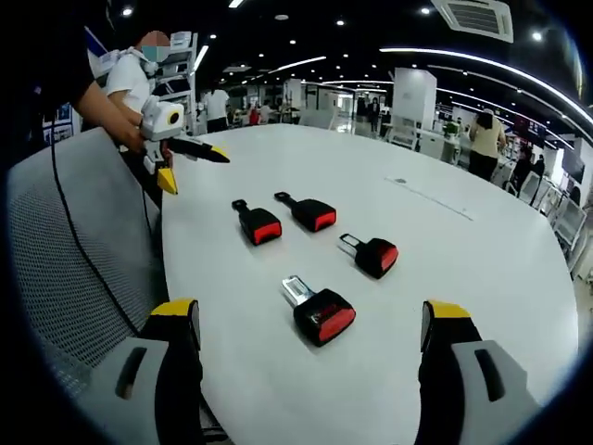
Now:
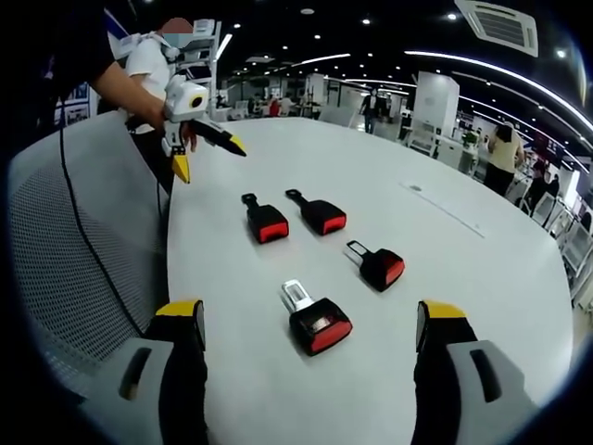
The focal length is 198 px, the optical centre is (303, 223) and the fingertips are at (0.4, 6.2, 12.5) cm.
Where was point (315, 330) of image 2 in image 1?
[321, 320]
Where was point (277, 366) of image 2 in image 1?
[285, 360]
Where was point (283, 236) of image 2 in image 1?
[276, 236]
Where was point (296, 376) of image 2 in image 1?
[304, 368]
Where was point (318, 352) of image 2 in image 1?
[326, 342]
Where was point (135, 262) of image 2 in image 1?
[134, 276]
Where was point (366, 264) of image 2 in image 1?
[360, 254]
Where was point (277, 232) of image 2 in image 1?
[271, 232]
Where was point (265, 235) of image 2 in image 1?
[259, 237]
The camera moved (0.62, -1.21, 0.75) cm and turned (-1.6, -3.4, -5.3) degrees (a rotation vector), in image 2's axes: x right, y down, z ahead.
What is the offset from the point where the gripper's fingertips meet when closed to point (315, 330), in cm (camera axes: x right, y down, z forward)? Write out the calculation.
In image 1: (321, 320)
Lens distortion: too large to triangulate
Estimated depth ≈ 16.1 cm
Right of the camera ≈ 1.1 cm
Down from the camera ≈ 9.7 cm
From the fingertips = (right, down, depth) − fingertips = (1.1, 9.7, 16.1) − (0.4, 6.2, 12.5) = (0.7, 3.5, 3.6) cm
Is that point where the fingertips would close? no
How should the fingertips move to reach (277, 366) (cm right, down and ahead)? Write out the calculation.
In image 1: (285, 360)
Lens distortion: too large to triangulate
Estimated depth ≈ 15.3 cm
Right of the camera ≈ -2.5 cm
Down from the camera ≈ 13.8 cm
From the fingertips = (right, down, depth) − fingertips = (-2.5, 13.8, 15.3) − (0.4, 6.2, 12.5) = (-2.9, 7.6, 2.8) cm
Is that point where the fingertips would close? no
